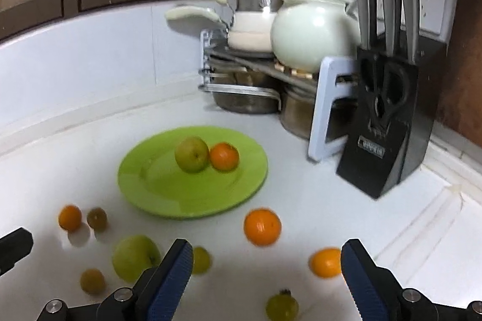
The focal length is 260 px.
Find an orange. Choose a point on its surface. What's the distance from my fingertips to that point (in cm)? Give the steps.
Where the fingertips would meet: at (269, 242), depth ≈ 12.9 cm
Orange: at (262, 223), depth ≈ 26.0 cm
Forward = object depth - fingertip depth = 26.0 - 12.9 = 13.1 cm
Right of the fingertips ≈ -0.7 cm
Down from the fingertips ≈ 1.7 cm
Distance = sqrt(forward^2 + right^2 + down^2) = sqrt(13.1^2 + (-0.7)^2 + 1.7^2) = 13.2 cm
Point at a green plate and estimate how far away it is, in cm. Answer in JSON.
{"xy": [151, 181], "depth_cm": 34.4}
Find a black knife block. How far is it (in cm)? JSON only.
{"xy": [379, 156], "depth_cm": 32.5}
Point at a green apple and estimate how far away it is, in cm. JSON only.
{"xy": [135, 253], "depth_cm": 20.2}
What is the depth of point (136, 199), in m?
0.294
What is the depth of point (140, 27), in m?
0.481
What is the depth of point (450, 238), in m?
0.286
